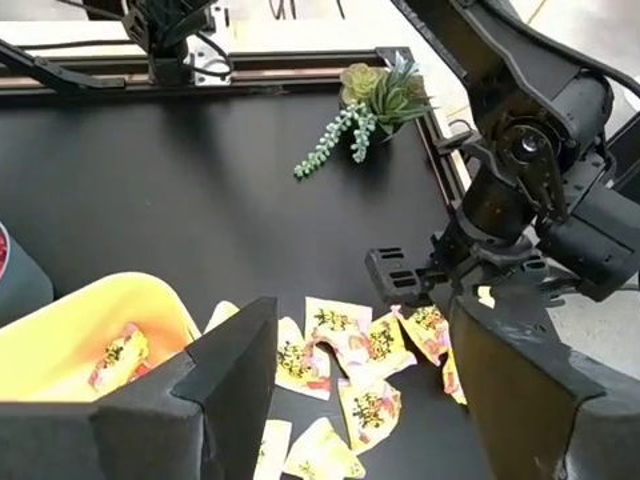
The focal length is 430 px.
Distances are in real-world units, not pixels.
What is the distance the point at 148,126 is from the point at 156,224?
16.3 cm

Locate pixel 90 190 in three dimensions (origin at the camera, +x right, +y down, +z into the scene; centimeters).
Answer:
(-28.8, -6.3, 53.9)

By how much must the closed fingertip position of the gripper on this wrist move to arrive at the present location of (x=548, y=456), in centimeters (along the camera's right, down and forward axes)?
(2.4, 1.5, -4.3)

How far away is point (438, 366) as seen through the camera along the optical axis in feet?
1.588

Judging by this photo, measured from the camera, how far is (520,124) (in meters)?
0.274

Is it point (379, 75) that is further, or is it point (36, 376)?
point (379, 75)

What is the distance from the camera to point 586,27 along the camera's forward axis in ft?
8.080

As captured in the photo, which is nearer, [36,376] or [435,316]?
[36,376]

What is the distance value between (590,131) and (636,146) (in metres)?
1.787

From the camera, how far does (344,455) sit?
414mm

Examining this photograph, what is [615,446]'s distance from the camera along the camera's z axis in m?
0.053

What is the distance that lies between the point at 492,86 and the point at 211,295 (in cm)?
35.8

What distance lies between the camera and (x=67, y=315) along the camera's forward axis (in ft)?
1.212

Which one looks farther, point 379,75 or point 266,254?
point 379,75

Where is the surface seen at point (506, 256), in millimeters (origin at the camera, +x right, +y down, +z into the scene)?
(152, 14, 352)

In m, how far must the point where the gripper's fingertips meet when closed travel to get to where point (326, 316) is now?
0.377

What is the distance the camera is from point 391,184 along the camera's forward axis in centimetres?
60.8

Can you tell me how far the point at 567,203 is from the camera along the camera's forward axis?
0.289 meters

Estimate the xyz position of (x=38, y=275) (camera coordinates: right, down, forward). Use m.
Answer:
(-0.273, 0.034, 0.415)

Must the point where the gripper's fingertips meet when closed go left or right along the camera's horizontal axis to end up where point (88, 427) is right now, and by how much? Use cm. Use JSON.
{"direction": "left", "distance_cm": 3.0}

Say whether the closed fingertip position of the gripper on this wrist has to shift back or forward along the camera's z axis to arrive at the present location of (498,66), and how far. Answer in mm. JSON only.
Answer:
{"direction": "forward", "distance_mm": 166}

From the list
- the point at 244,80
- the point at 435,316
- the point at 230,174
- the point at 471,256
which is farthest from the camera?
the point at 244,80

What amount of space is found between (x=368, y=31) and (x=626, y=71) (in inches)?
88.35

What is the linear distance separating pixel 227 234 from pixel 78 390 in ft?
0.751

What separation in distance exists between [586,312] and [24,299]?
1.651m

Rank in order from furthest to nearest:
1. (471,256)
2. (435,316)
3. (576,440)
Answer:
(435,316) > (471,256) > (576,440)

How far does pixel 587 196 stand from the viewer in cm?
29.9
